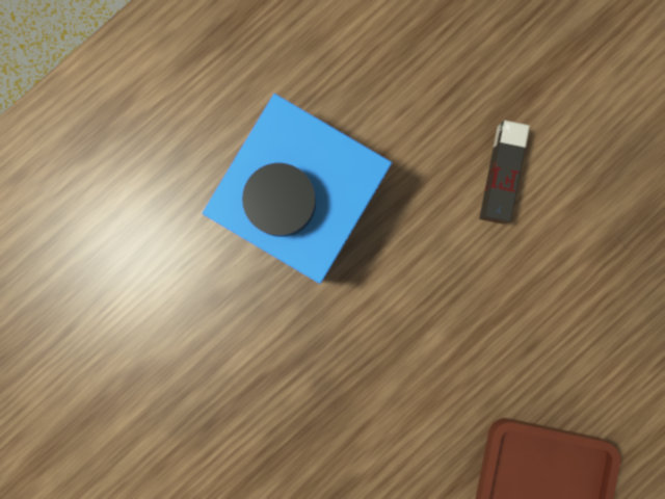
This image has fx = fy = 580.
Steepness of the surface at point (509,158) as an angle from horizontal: 0 degrees
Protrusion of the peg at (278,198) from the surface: 1.7 centimetres
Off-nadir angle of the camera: 2 degrees
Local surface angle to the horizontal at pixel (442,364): 0 degrees
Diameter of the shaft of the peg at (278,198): 3.8 centimetres
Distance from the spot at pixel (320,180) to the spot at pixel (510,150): 12.7 centimetres
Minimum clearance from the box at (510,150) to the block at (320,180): 6.6 centimetres
